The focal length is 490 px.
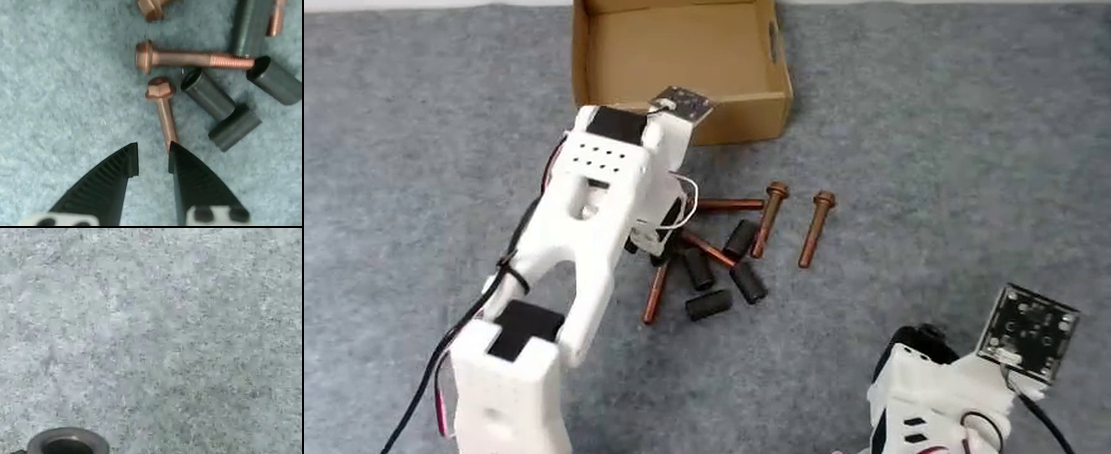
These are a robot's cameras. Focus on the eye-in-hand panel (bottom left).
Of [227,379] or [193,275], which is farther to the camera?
[193,275]

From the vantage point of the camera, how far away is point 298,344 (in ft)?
0.880

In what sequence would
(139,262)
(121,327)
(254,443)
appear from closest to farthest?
(254,443), (121,327), (139,262)

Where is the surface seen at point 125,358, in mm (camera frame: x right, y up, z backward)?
(-13, -10, -265)

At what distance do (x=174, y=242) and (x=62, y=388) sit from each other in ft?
0.362

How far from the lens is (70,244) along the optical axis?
301mm

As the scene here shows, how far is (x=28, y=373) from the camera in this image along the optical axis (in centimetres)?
26.1

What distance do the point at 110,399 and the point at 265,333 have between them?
0.292ft

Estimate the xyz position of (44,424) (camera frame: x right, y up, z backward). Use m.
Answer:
(-0.054, -0.042, -0.247)

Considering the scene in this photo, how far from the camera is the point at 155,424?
9.73 inches

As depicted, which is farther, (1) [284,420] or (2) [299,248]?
(2) [299,248]

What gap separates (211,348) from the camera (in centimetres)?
26.7

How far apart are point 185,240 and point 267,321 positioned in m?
0.069

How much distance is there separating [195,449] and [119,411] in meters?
0.042

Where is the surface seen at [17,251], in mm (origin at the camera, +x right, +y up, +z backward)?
(-81, 54, -299)

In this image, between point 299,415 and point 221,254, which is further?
point 221,254

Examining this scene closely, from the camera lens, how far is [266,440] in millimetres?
244

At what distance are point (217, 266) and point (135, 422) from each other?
0.341ft

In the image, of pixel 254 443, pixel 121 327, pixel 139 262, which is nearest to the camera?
pixel 254 443

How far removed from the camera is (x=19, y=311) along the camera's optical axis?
279 millimetres

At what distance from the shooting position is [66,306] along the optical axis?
28.0 cm

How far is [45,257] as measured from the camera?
296 mm
